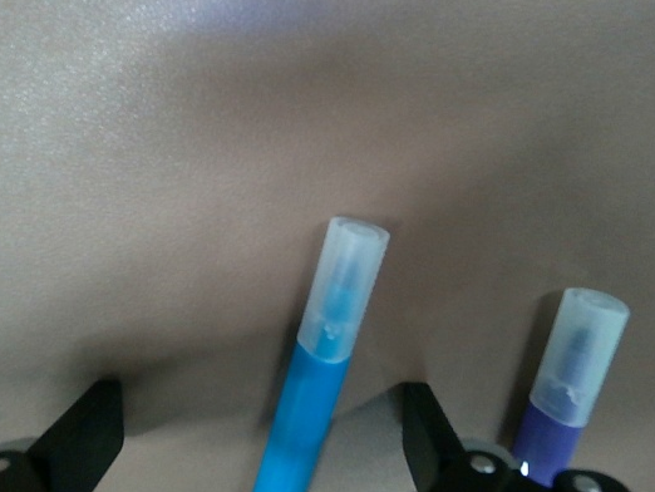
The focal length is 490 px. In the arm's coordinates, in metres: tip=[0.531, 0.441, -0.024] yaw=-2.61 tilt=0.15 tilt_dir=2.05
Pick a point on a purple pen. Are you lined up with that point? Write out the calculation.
Purple pen: pixel (567, 398)
Spot straight below the gripper: (268, 394)
Gap right in the image ≈ 0.084 m
Gap up in the image ≈ 0.017 m
Image right, in the arm's axes = (cos(yaw), sin(yaw)) = (cos(-2.61), sin(-2.61)) = (-0.862, -0.507)
Image up, in the arm's axes = (-sin(yaw), cos(yaw)) = (0.507, -0.862)
Move = gap right · image right + gap up · image up = 0.084 · (-0.862, -0.507) + 0.017 · (0.507, -0.862) = (-0.064, -0.057) m
Goal = tip + move = (0.531, 0.441) + (-0.064, -0.057) = (0.467, 0.384) m
Length of the move = √((-0.064)² + (-0.057)²) = 0.086 m
Lined up (within 0.02 m)? 0.086 ≥ 0.02, so no
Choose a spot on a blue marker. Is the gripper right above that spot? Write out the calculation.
Blue marker: pixel (316, 404)
Spot straight below the gripper: (268, 394)
Gap right in the image ≈ 0.015 m
Gap up in the image ≈ 0.016 m, ignoring height (the point only appears below the landing spot because of the viewpoint)
Image right, in the arm's axes = (cos(yaw), sin(yaw)) = (cos(-2.61), sin(-2.61)) = (-0.862, -0.507)
Image up, in the arm's axes = (-sin(yaw), cos(yaw)) = (0.507, -0.862)
Move = gap right · image right + gap up · image up = 0.015 · (-0.862, -0.507) + 0.016 · (0.507, -0.862) = (-0.005, -0.021) m
Goal = tip + move = (0.531, 0.441) + (-0.005, -0.021) = (0.526, 0.420) m
Length of the move = √((-0.005)² + (-0.021)²) = 0.022 m
Lined up (within 0.02 m)? 0.022 ≥ 0.02, so no
